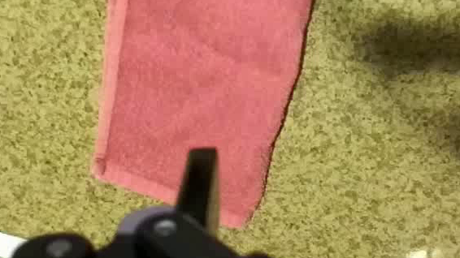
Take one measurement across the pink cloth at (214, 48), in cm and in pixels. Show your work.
Real size ≈ 15.1 cm
Endpoints: (106, 41), (300, 55)
Size in the image = √((300 - 106)² + (55 - 41)²) = 195 px
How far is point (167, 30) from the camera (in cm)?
45.0
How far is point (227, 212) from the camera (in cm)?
51.4
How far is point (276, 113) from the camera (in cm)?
46.6
